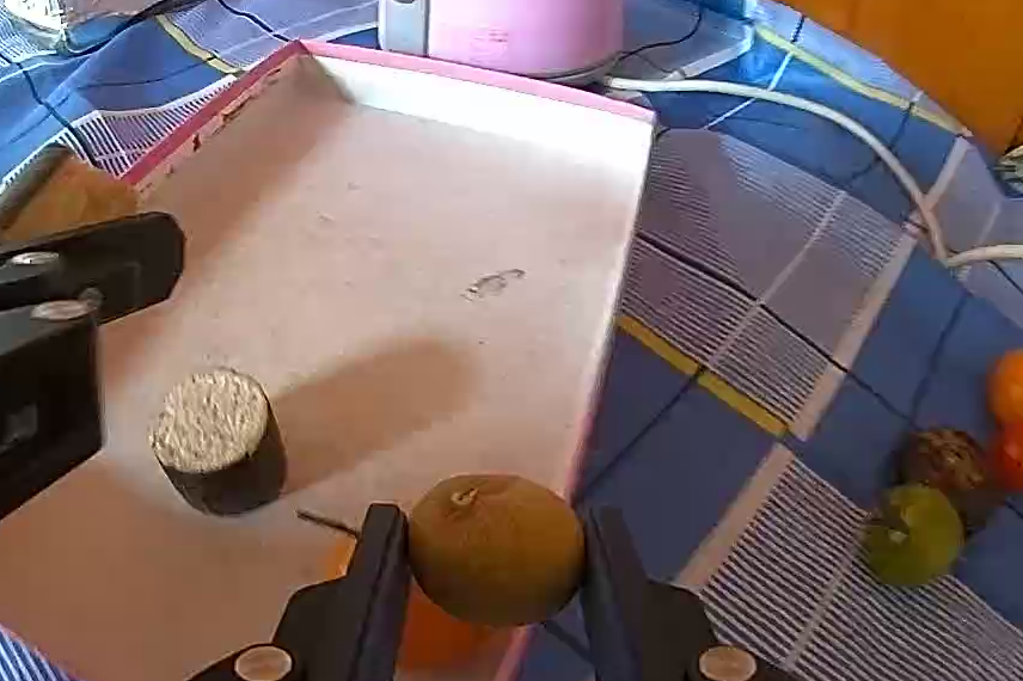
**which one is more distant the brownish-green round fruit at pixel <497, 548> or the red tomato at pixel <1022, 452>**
The red tomato, by depth.

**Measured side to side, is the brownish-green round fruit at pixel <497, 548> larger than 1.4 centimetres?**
Yes.

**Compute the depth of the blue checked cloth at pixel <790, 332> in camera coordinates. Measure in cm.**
27.0 centimetres.

